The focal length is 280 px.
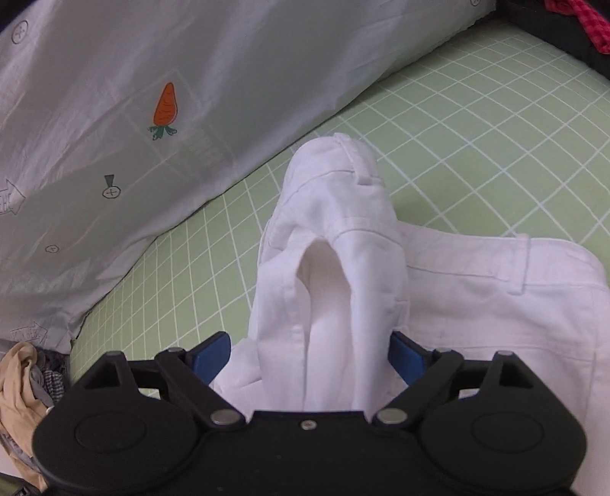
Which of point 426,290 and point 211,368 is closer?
point 211,368

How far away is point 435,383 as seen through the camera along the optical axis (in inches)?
2.63

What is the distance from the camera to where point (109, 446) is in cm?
3.7

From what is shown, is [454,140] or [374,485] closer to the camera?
[374,485]

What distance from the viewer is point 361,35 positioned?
272 mm

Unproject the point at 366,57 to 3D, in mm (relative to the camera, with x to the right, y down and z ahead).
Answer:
(76, -279, 302)

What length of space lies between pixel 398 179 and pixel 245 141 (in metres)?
0.221

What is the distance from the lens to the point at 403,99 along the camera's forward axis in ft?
1.002

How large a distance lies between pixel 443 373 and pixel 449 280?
0.432ft

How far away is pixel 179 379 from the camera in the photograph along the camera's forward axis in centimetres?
6.8

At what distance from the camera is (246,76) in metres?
0.279

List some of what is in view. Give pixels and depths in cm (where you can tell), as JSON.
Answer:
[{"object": "red checked cloth", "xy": [591, 24]}, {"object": "white trousers", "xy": [477, 290], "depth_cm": 16.9}]

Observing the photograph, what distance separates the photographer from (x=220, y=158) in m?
0.362

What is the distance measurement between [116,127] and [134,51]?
0.317 ft

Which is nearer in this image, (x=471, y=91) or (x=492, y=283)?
(x=492, y=283)

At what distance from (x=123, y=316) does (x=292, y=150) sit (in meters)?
0.355

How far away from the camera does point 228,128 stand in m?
0.330

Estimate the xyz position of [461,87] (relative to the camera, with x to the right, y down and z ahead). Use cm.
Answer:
(19.4, -22.7, 27.0)
